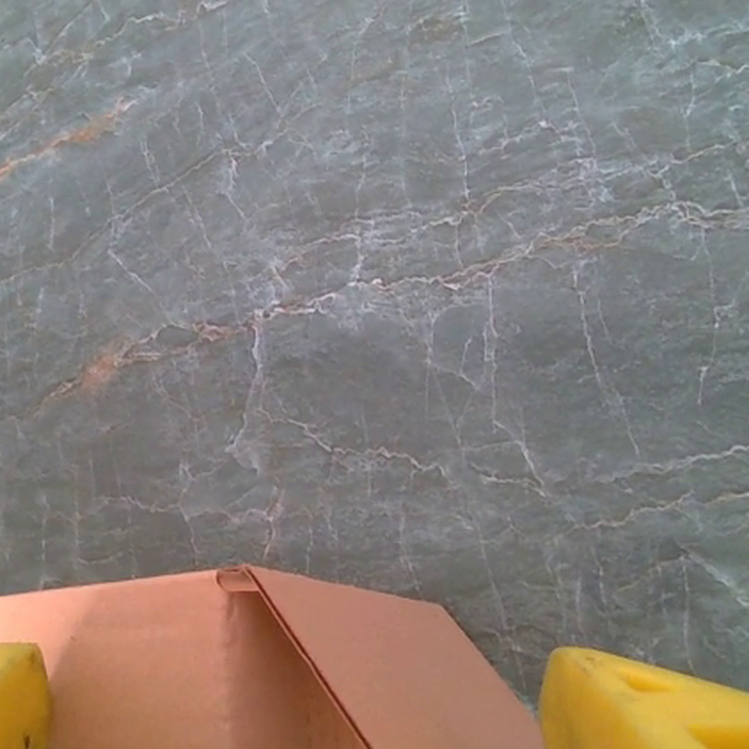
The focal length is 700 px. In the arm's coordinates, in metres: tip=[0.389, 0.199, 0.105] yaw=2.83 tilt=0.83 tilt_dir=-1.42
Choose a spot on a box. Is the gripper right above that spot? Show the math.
Box: pixel (242, 705)
Going straight down, the gripper lands at: (297, 681)
Gap right in the image ≈ -0.002 m
Gap up in the image ≈ -0.003 m
Image right, in the arm's axes = (cos(yaw), sin(yaw)) = (cos(2.83), sin(2.83)) = (-0.952, 0.307)
Image up, in the arm's axes = (-sin(yaw), cos(yaw)) = (-0.307, -0.952)
Move = gap right × image right + gap up × image up = -0.002 × (-0.952, 0.307) + (-0.003) × (-0.307, -0.952) = (0.003, 0.002) m
New position = tip + move = (0.389, 0.199) + (0.003, 0.002) = (0.392, 0.201) m
Distance to move = √(0.003² + 0.002²) = 0.004 m
Lined up (within 0.02 m)? 0.004 < 0.02, so yes
